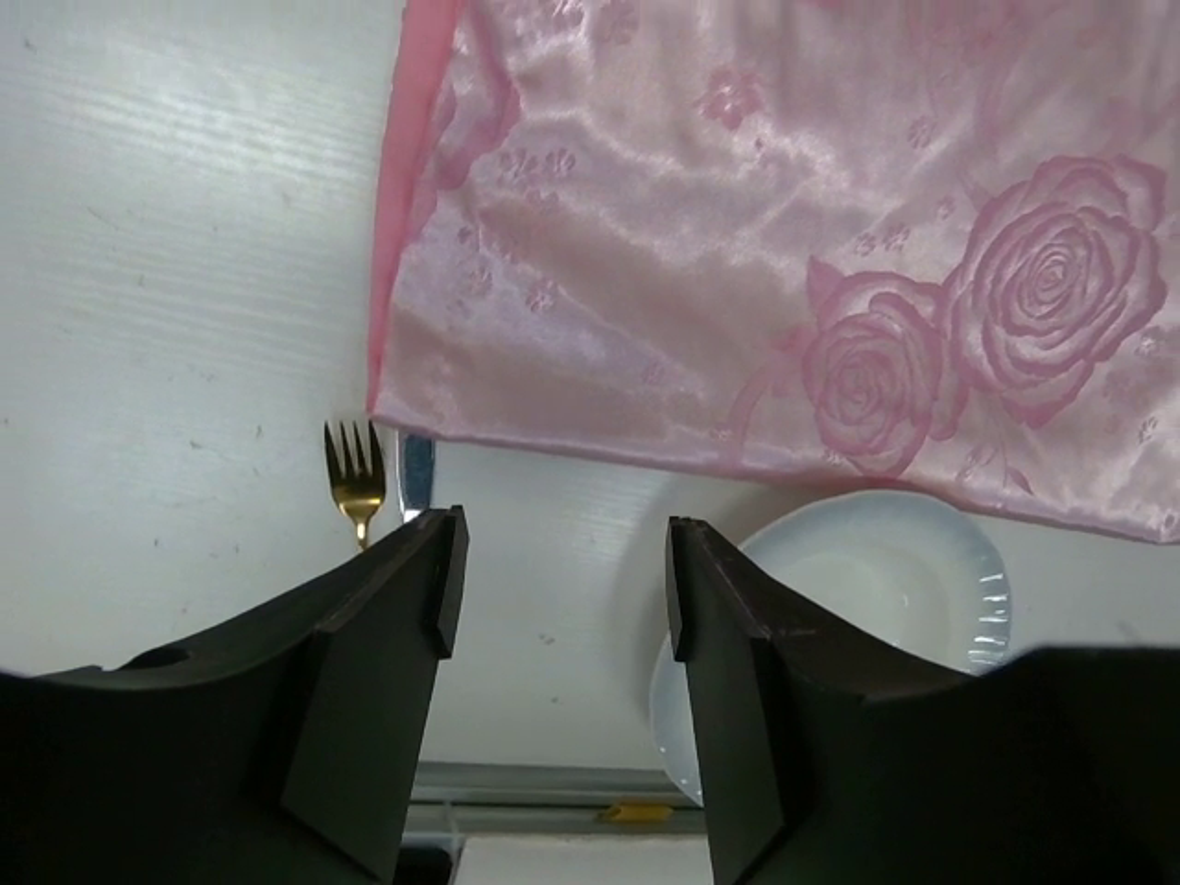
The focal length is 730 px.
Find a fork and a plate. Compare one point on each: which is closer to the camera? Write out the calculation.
Fork: pixel (354, 471), depth ≈ 31.9 cm
Plate: pixel (898, 563), depth ≈ 40.0 cm
Comparison: 31.9 < 40.0
Closer to the camera: fork
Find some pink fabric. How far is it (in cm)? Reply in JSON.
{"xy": [814, 240], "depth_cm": 33.2}
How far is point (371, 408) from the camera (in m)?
0.304
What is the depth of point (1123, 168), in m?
0.354
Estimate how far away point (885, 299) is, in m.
0.352
